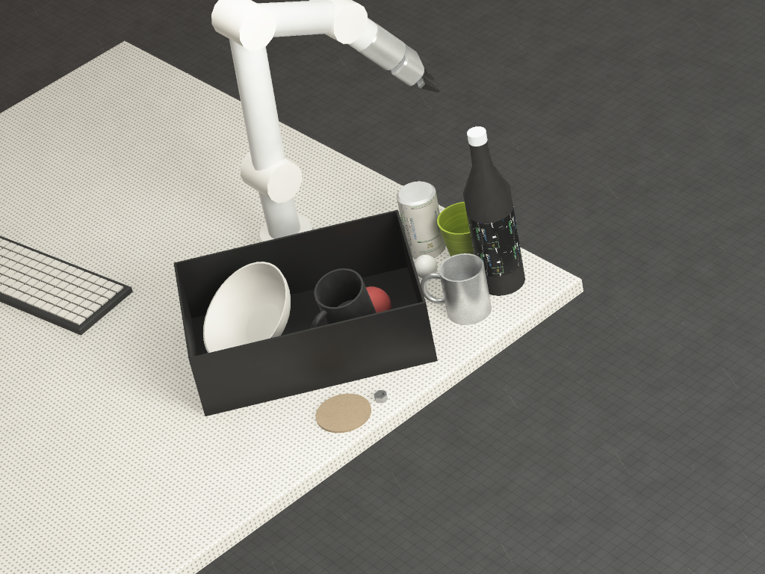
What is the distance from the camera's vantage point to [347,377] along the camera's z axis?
11.955 feet

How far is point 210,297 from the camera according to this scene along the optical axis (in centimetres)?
382.5

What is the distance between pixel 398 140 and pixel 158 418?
6.711 feet

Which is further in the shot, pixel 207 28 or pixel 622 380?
pixel 207 28

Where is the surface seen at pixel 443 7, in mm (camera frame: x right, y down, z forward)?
(160, -736, 6039)

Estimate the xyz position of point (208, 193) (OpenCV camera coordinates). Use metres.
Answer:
(-0.314, -0.169, 4.131)

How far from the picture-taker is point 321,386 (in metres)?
3.65

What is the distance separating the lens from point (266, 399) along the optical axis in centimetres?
364.3

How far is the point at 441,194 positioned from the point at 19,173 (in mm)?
1365

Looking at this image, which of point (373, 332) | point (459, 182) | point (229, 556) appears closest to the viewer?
point (373, 332)

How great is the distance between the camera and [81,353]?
3.82 m

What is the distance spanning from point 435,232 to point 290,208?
0.26 metres

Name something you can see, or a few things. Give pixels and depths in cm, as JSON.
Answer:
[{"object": "keyboard", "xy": [55, 288], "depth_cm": 395.3}, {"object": "mug", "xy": [462, 288], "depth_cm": 366.6}]

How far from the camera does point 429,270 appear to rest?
380.1 cm

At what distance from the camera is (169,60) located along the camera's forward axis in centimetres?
606.2

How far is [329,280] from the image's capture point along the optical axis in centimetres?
366.2

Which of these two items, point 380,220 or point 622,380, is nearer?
point 380,220

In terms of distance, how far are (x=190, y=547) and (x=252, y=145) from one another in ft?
2.44
